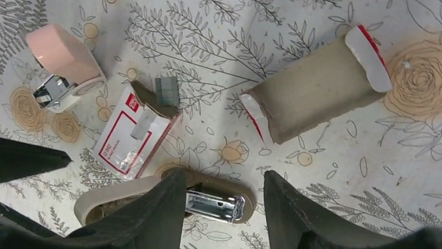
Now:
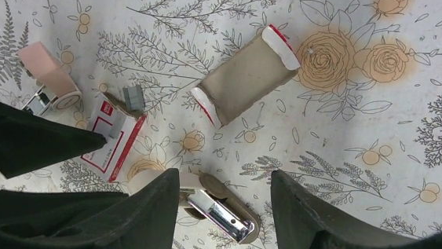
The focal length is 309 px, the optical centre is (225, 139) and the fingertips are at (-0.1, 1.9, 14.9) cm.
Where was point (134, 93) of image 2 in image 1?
[168, 85]
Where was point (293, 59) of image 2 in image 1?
[383, 76]
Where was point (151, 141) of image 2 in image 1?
[184, 144]
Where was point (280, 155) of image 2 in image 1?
[339, 186]
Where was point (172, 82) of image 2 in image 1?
[216, 78]
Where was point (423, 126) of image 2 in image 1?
out of view
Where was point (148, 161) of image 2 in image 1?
[178, 165]
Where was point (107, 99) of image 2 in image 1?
[133, 92]
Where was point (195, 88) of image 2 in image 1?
[245, 94]
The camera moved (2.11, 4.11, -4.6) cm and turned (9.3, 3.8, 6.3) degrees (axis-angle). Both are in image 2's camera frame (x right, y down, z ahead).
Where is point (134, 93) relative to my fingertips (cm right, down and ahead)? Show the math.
In image 1: (168, 85)
Lens distortion: small
With the camera's turn undone = (168, 85) rotated by (-9.3, -3.8, -6.3) degrees = (145, 143)
Disparity in y = 143 − 93 = 50 px
Pixels from centre = 143 − 139 = 4 px
Depth = (focal length × move down − pixels from centre × move ahead) / disparity = (309 × 4.11 − 4 × (-4.6)) / 50 = (1269.99 − (-18.4)) / 50 = 1288.39 / 50 = 25.8 cm
Right of the camera = (x − centre x) × depth / focal length = (134 − 225) × 25.8 / 309 = -7.6 cm
Down from the camera = (y − centre y) × depth / focal length = (93 − 139) × 25.8 / 309 = -3.8 cm
From the fingertips = (right, down, depth) − fingertips = (-7.6, -3.8, 25.8) − (-0.1, 1.9, 14.9) = (-7.5, -5.7, 10.9) cm
Would closing now pinch that exact spot? no
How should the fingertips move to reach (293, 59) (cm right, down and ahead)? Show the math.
In image 1: (383, 76)
Lens distortion: small
With the camera's turn undone = (383, 76) rotated by (-9.3, -3.8, -6.3) degrees = (350, 113)
Disparity in x = 350 − 293 = 57 px
Pixels from centre = 350 − 225 = 125 px
Depth = (focal length × move right − pixels from centre × move ahead) / disparity = (309 × 2.11 − 125 × (-4.6)) / 57 = (651.99 − (-575)) / 57 = 1226.99 / 57 = 21.5 cm
Right of the camera = (x − centre x) × depth / focal length = (293 − 225) × 21.5 / 309 = 4.7 cm
Down from the camera = (y − centre y) × depth / focal length = (59 − 139) × 21.5 / 309 = -5.6 cm
From the fingertips = (right, down, depth) − fingertips = (4.7, -5.6, 21.5) − (-0.1, 1.9, 14.9) = (4.8, -7.5, 6.6) cm
Would closing now pinch that exact spot? no
